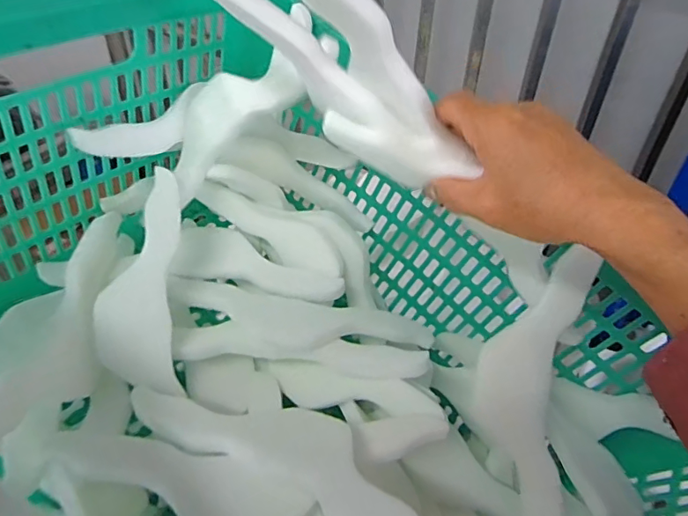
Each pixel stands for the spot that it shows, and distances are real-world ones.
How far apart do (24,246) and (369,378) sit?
31.2 cm

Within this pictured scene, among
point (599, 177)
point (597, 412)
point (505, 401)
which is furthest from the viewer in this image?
point (597, 412)

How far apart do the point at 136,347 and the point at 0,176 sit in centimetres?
15.7

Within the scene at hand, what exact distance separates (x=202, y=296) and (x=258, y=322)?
0.059 meters

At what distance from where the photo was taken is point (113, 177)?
0.472m

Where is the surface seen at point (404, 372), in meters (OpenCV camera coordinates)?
(0.050, 0.091, 0.403)

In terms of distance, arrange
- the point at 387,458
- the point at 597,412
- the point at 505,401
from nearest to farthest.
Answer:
1. the point at 387,458
2. the point at 505,401
3. the point at 597,412

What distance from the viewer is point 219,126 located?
43.3 cm

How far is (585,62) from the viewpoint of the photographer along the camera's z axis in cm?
74.8

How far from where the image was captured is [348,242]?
48.5 centimetres

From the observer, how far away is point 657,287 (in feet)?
0.835

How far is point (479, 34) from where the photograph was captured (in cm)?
78.1

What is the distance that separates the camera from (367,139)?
0.349m

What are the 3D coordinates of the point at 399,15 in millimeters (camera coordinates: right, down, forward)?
(97, -419, 848)

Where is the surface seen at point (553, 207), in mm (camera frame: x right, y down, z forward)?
(113, -27, 261)

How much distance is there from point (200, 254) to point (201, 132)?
113 millimetres

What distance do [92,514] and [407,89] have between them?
33.7cm

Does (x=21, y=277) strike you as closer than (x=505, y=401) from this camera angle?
No

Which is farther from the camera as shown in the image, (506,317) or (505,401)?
(506,317)

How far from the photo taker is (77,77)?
38.8 cm

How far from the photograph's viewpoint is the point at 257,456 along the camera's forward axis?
1.057 ft

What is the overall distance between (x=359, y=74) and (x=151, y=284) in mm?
233

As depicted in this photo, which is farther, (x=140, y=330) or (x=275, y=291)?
(x=275, y=291)
